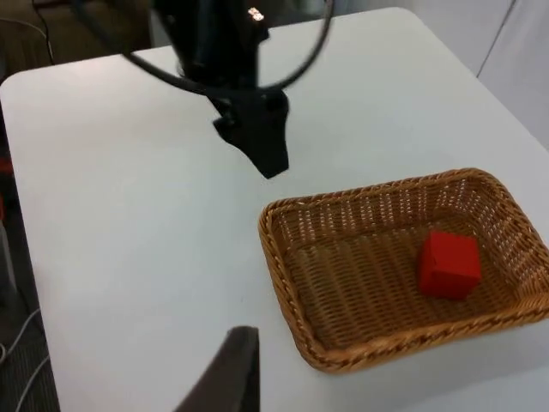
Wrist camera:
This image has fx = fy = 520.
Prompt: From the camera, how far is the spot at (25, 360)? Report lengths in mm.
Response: roughly 1276 millimeters

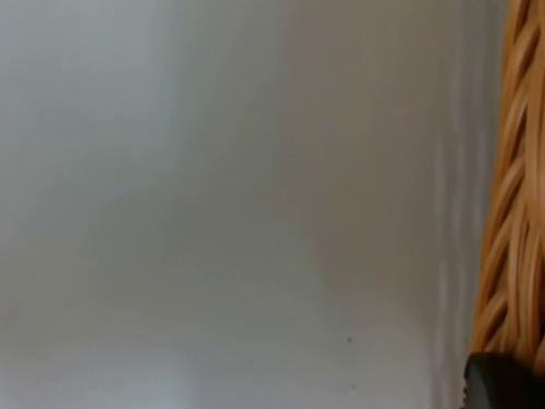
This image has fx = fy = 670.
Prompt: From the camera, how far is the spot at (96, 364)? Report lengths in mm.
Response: roughly 116 millimeters

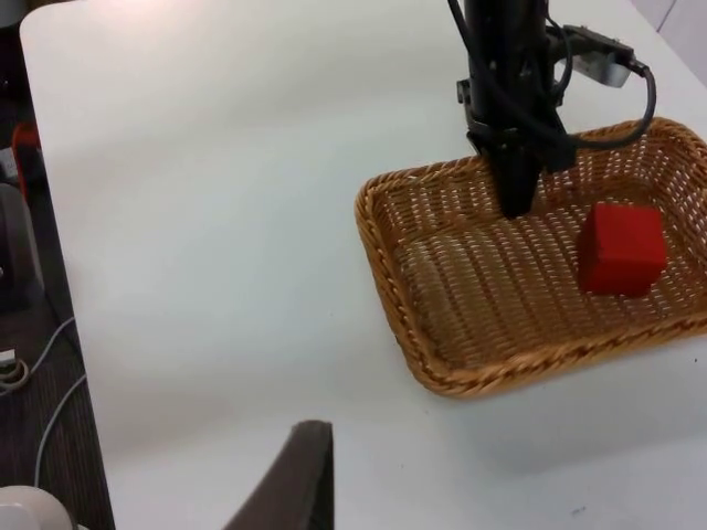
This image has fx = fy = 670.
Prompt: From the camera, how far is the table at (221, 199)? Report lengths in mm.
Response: roughly 602 millimeters

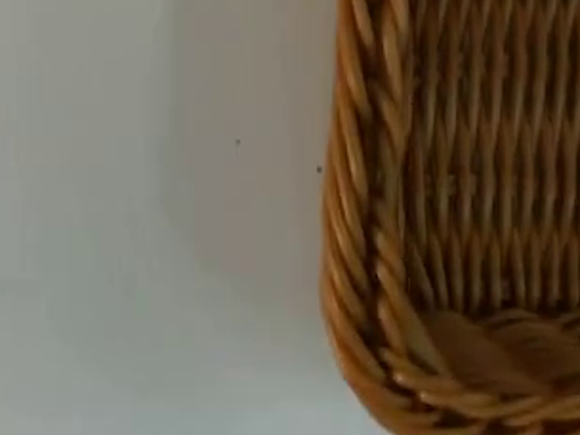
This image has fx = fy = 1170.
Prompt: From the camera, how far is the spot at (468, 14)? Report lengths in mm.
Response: roughly 296 millimeters

